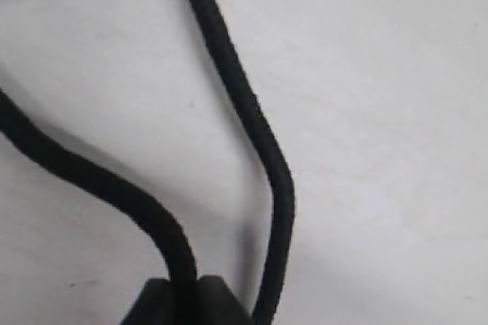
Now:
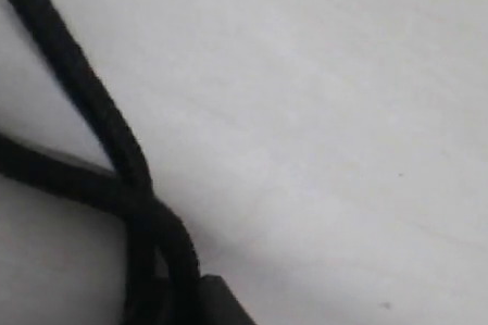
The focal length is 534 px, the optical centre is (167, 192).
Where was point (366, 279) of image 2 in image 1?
[486, 247]
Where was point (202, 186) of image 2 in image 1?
[368, 183]
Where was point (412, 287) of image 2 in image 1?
out of view
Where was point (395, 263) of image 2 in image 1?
out of view
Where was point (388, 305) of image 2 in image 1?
out of view
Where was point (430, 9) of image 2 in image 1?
out of view
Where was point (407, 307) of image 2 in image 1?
out of view
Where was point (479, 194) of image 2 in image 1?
out of view
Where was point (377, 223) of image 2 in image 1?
out of view
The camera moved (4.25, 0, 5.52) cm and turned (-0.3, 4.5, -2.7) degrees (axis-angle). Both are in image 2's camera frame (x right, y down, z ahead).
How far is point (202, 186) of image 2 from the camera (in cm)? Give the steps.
In image 1: (368, 183)
Lens distortion: small
With the camera's turn undone = (368, 183) rotated by (0.3, -4.5, 2.7) degrees = (322, 189)
Shift in x = 322 − 202 = 120 px
Pixels from centre = 322 − 167 = 155 px
Depth = (focal length × move right − pixels from centre × move ahead) ÷ shift = (534 × 4.25 − 155 × 5.52) ÷ 120 = (2269.5 − 855.6) ÷ 120 = 1413.9 ÷ 120 = 11.8 cm
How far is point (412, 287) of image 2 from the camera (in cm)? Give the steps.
In image 1: out of view, so can't triangulate
Depth by eye ≈ 14.5 cm
